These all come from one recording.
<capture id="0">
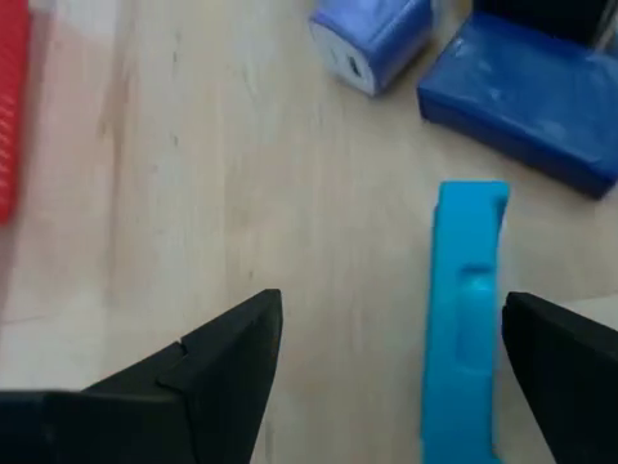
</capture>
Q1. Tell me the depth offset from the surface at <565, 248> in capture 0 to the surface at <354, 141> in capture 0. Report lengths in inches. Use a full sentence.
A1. The extra depth of the surface at <354, 141> in capture 0 over the surface at <565, 248> in capture 0 is 1.2 inches.

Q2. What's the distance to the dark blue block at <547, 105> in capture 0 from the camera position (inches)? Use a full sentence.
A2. Along the camera's viewing axis, the dark blue block at <547, 105> in capture 0 is 4.3 inches out.

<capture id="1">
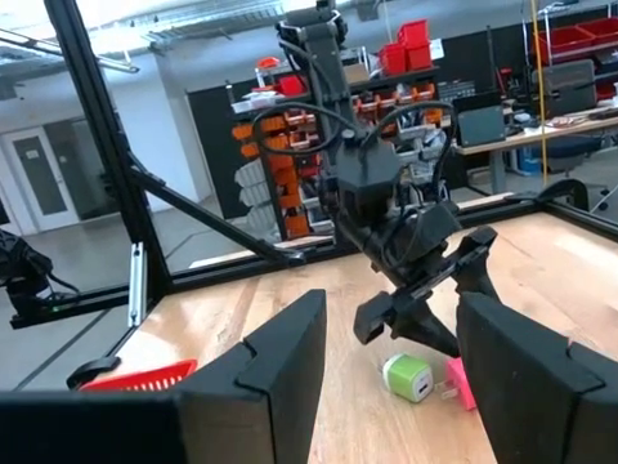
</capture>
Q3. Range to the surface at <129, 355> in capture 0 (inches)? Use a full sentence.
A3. The estimated depth of the surface at <129, 355> in capture 0 from the camera is 5.7 inches.

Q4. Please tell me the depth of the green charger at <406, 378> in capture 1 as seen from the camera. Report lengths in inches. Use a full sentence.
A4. The camera's distance to the green charger at <406, 378> in capture 1 comes out to 13.7 inches.

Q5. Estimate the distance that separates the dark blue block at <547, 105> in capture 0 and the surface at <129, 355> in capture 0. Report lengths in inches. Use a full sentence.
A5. The vector from the dark blue block at <547, 105> in capture 0 to the surface at <129, 355> in capture 0 has a length of 5.9 inches.

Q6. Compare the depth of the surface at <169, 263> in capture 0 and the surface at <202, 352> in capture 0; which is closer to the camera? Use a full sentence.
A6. The surface at <169, 263> in capture 0 and the surface at <202, 352> in capture 0 differ in depth, and the closer of them is the surface at <202, 352> in capture 0.

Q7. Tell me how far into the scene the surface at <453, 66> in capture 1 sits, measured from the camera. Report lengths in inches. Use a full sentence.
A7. The surface at <453, 66> in capture 1 has a depth from the camera of 146.5 inches.

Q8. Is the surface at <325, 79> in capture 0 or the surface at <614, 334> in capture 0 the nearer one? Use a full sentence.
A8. Comparing the surface at <325, 79> in capture 0 with the surface at <614, 334> in capture 0, the nearer to the camera is the surface at <614, 334> in capture 0.

